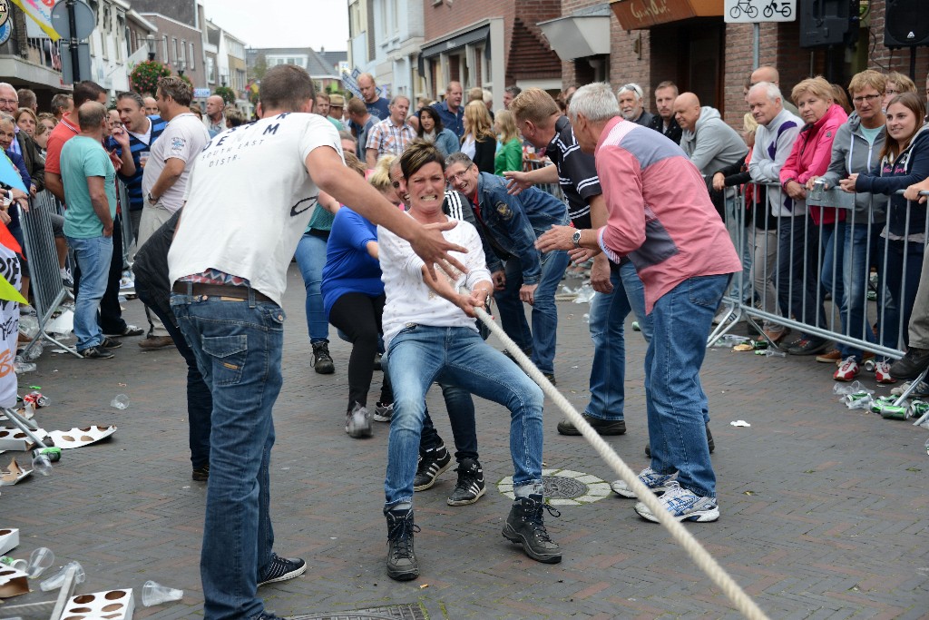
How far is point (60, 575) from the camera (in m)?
4.051
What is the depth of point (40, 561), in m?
4.227
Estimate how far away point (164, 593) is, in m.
3.883
